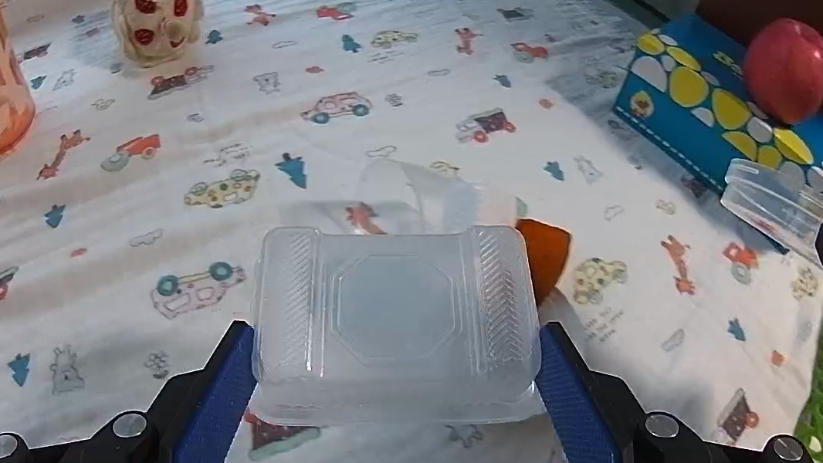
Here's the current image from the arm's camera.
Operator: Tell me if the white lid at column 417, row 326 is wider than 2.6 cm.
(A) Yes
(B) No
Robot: (A) Yes
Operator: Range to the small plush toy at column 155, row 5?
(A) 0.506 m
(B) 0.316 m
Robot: (B) 0.316 m
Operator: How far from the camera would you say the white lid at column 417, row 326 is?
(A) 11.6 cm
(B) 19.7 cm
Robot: (A) 11.6 cm
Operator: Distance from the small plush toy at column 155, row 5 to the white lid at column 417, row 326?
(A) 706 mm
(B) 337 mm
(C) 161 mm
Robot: (B) 337 mm
